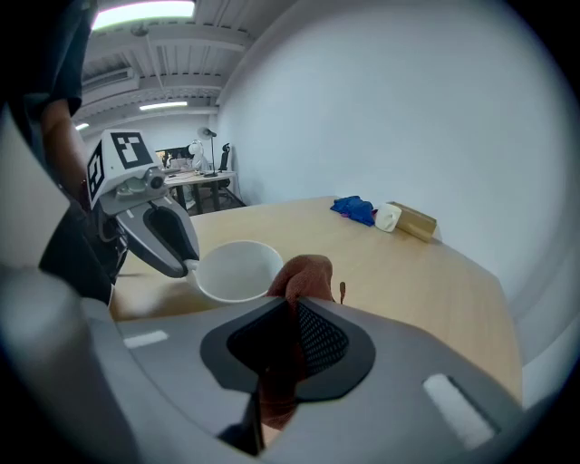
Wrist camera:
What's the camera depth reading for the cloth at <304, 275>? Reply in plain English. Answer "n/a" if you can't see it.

The depth of the cloth at <304, 275> is 11.3 centimetres.

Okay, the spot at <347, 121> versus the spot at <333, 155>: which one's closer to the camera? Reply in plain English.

Between the spot at <347, 121> and the spot at <333, 155>, the one more in the foreground is the spot at <347, 121>.

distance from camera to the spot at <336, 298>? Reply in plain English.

The camera is separated from the spot at <336, 298> by 21.0 centimetres.

